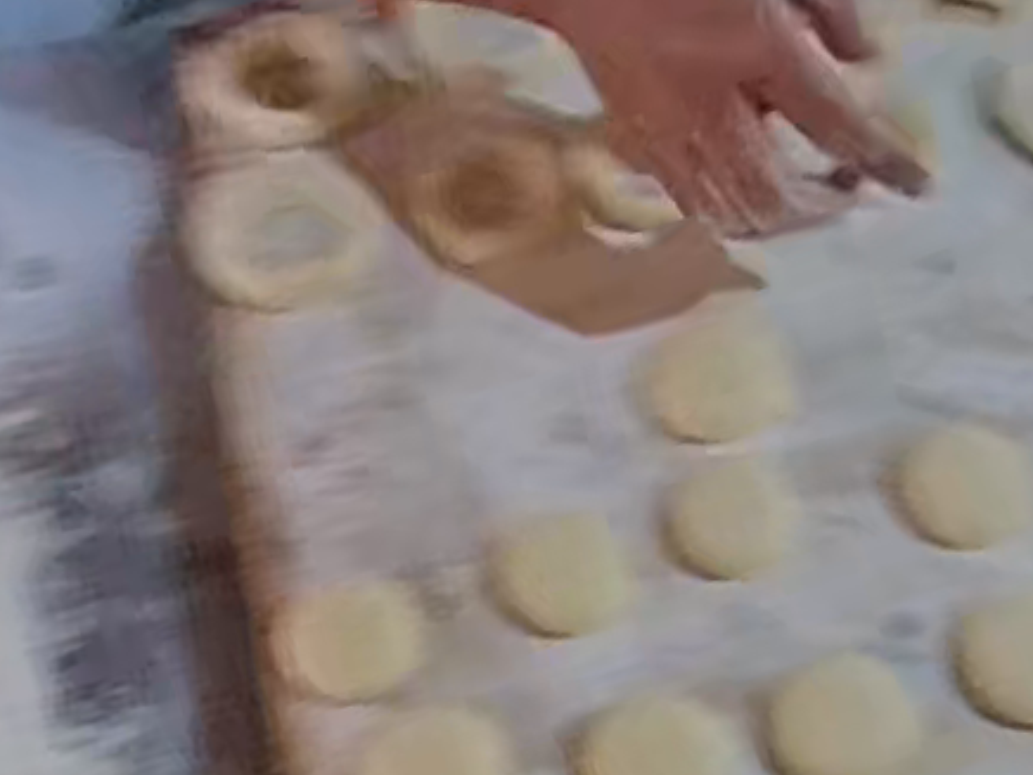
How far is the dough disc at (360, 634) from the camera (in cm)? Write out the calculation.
Edge pixels: (274, 642), (427, 642)
Real span ≈ 5.7 cm
Span in the image = 427 - 274 = 153 px
Focal length ≈ 1400 px
Depth = focal length × real span / span in the image = 1400 × 5.7 / 153 = 52.2 cm
